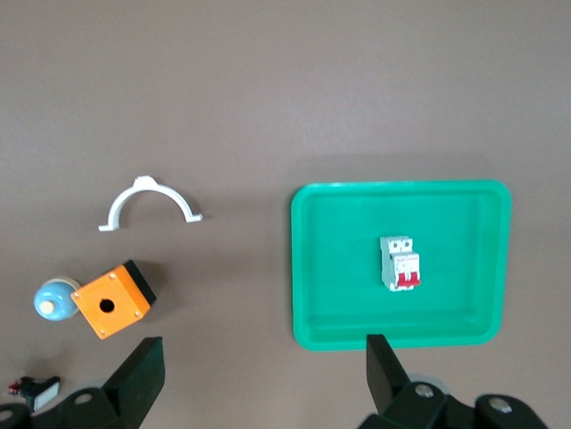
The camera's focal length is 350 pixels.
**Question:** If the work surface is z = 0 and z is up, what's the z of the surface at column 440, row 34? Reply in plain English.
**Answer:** The surface at column 440, row 34 is 0.0 centimetres above the work surface.

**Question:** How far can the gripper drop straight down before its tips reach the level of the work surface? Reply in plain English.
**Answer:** The fingertips are 37.2 centimetres off the work surface.

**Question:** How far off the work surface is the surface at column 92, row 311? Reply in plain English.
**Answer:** The surface at column 92, row 311 is 6.4 centimetres above the work surface.

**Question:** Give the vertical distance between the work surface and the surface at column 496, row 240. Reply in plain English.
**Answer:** The surface at column 496, row 240 is 1.9 centimetres above the work surface.

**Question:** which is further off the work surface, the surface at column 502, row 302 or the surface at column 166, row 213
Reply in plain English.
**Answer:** The one that's higher is the surface at column 502, row 302.

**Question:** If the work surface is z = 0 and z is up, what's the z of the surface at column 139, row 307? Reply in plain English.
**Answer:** Measured up from the work surface, the surface at column 139, row 307 is at 5.9 centimetres.

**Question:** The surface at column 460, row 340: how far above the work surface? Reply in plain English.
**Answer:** Measured up from the work surface, the surface at column 460, row 340 is at 2.6 centimetres.

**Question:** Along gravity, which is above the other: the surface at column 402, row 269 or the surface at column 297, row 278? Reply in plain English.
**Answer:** Of the surface at column 402, row 269 and the surface at column 297, row 278, the surface at column 402, row 269 is higher.

